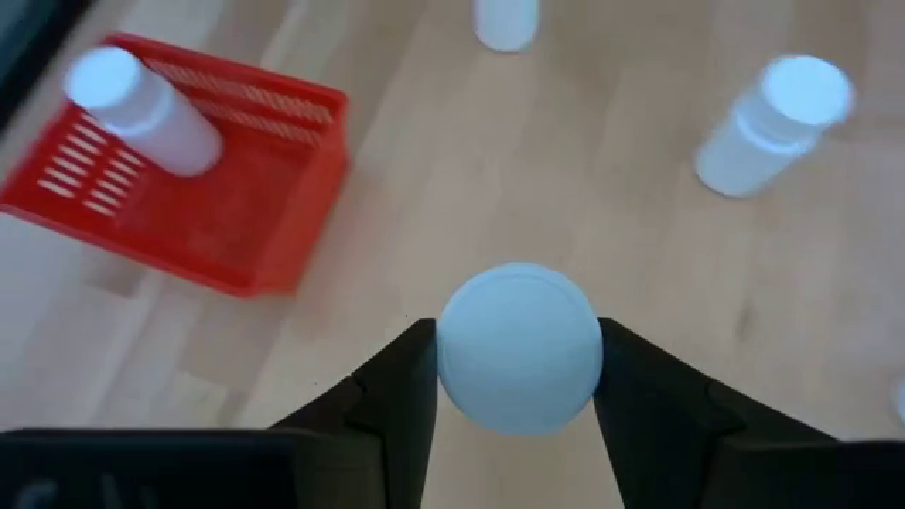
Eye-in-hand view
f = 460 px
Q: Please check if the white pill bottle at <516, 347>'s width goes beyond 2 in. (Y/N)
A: N
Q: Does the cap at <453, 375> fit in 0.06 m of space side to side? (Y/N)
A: Y
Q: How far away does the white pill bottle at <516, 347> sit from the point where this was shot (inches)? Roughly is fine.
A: 4 in
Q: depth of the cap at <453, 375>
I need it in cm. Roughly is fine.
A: 9 cm
